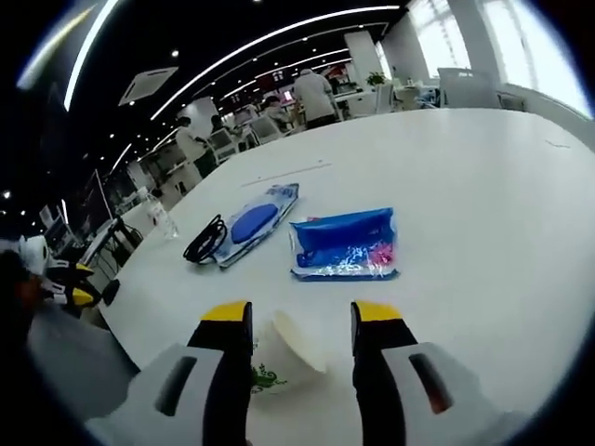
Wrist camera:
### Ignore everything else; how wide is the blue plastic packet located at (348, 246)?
roughly 76 mm

